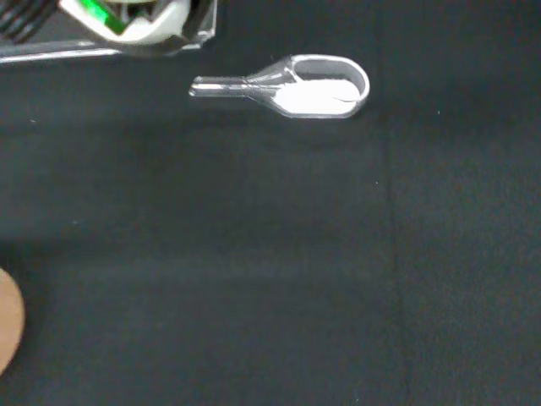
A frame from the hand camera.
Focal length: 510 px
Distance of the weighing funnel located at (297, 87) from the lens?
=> From the viewpoint of this photo, the weighing funnel located at (297, 87) is 316 millimeters away.
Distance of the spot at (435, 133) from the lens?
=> From the viewpoint of this photo, the spot at (435, 133) is 295 millimeters away.
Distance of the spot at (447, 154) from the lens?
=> From the viewpoint of this photo, the spot at (447, 154) is 287 millimeters away.
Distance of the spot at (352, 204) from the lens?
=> From the viewpoint of this photo, the spot at (352, 204) is 277 millimeters away.
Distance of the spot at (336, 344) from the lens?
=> From the viewpoint of this photo, the spot at (336, 344) is 246 millimeters away.
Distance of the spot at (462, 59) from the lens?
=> From the viewpoint of this photo, the spot at (462, 59) is 320 millimeters away.
